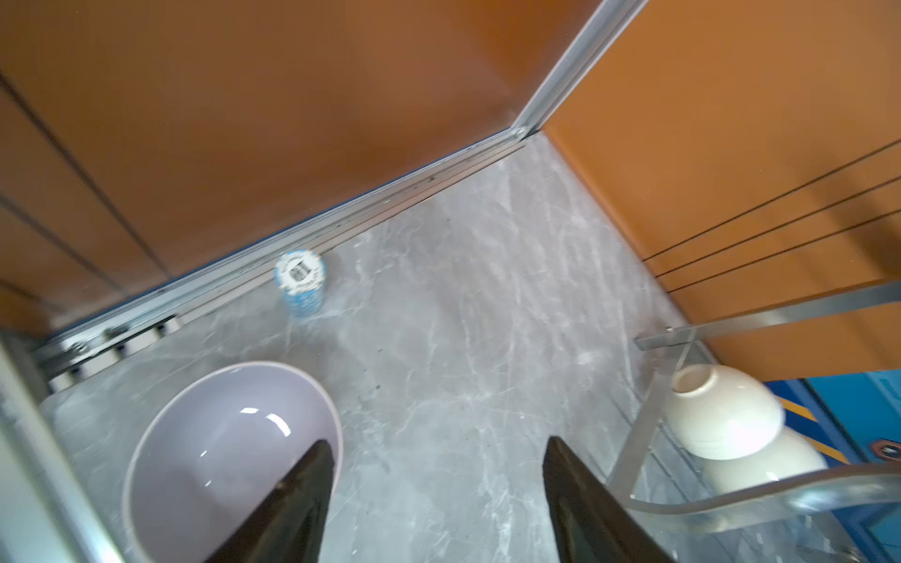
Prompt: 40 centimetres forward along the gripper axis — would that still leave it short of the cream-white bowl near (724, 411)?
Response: Nope

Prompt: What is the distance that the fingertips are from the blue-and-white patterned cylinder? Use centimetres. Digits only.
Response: 21.7

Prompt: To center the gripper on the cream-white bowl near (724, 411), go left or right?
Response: right

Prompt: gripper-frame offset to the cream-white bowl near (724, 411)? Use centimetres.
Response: 31.5 to the right, 19.5 down, 18.6 forward

